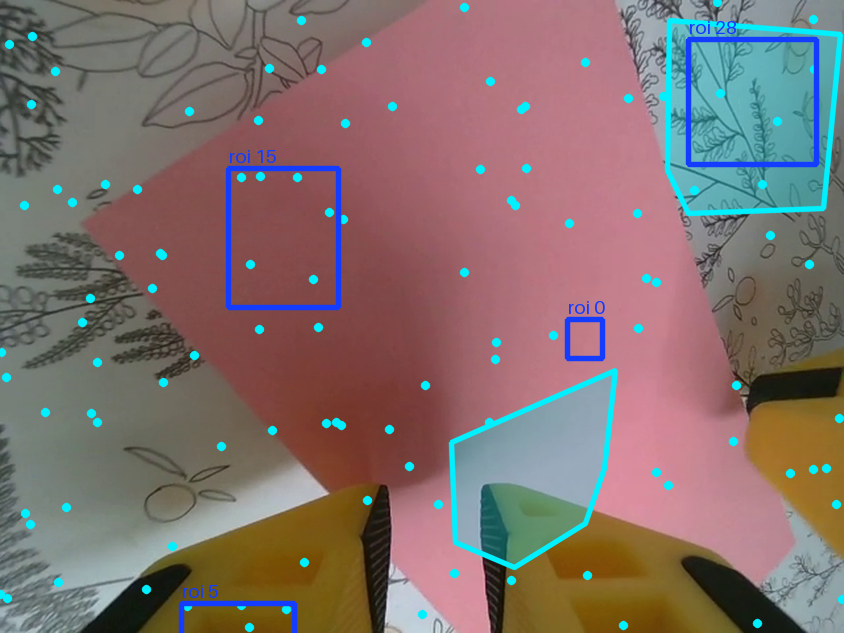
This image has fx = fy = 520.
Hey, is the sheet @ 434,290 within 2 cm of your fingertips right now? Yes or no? no
